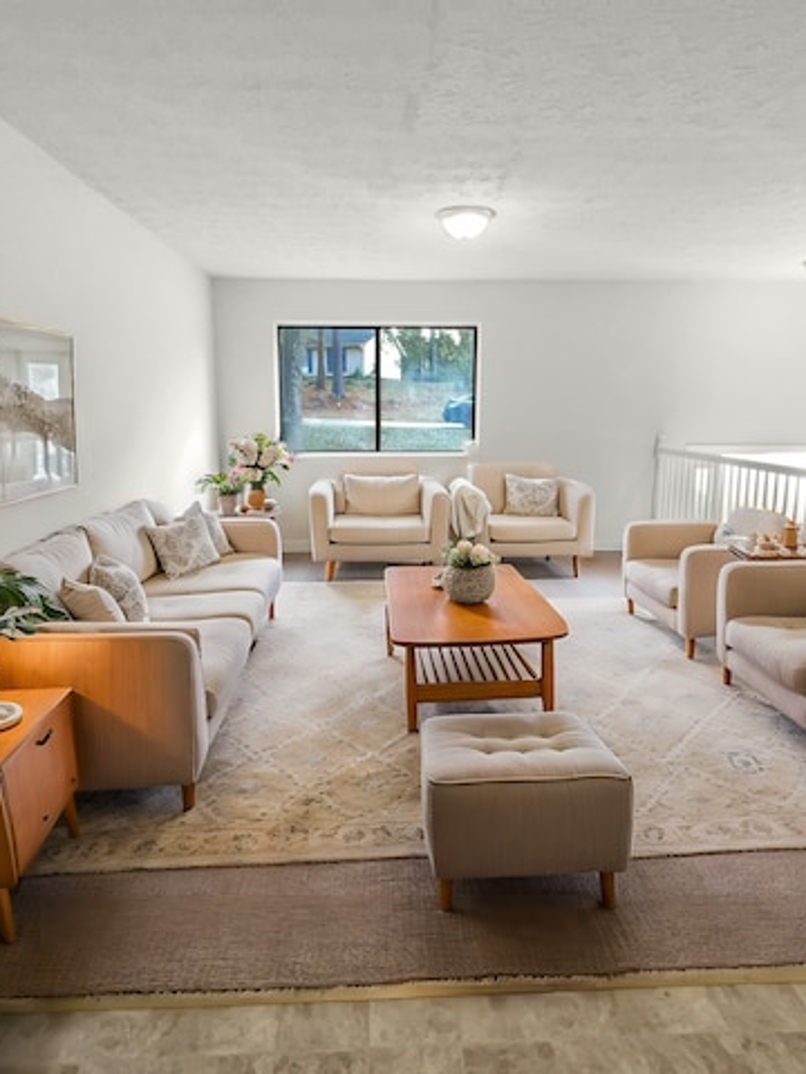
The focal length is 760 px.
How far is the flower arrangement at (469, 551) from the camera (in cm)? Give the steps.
Edges: (444, 560), (500, 560)
Actual span: about 27.4 cm
Span in the image = 500 - 444 = 56 px
Distance = focal length * actual span / span in the image = 760 * 27.4 / 56 = 371.9 cm
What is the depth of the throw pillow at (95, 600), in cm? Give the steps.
Edges: (57, 596), (122, 609)
Actual span: about 24.9 cm
Span in the image = sqrt((122 - 57)^2 + (609 - 596)^2) = 66 px
Distance = focal length * actual span / span in the image = 760 * 24.9 / 66 = 286.7 cm
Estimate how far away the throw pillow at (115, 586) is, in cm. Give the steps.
Edges: (94, 561), (150, 619)
Actual span: about 34.7 cm
Span in the image = sqrt((150 - 94)^2 + (619 - 561)^2) = 81 px
Distance = focal length * actual span / span in the image = 760 * 34.7 / 81 = 325.6 cm
